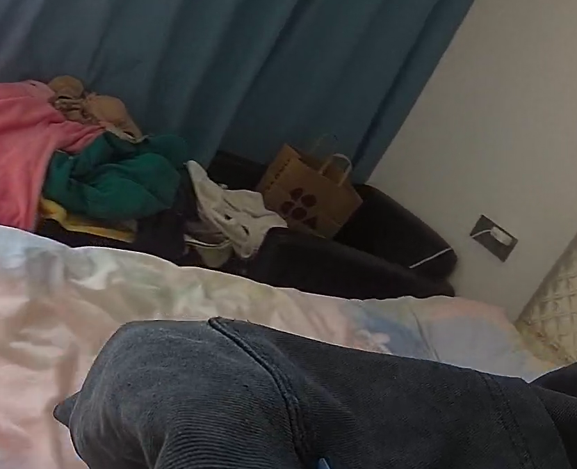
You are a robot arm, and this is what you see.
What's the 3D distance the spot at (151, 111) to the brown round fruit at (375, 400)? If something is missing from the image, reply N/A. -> N/A
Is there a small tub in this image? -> No
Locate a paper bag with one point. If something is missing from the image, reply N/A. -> (310, 194)
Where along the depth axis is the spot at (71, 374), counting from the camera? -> About 1.6 feet from the camera.
